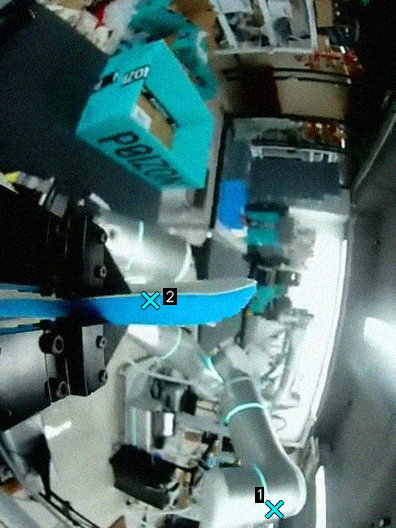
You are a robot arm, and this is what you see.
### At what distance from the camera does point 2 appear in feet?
0.3 feet

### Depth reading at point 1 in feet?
0.8 feet

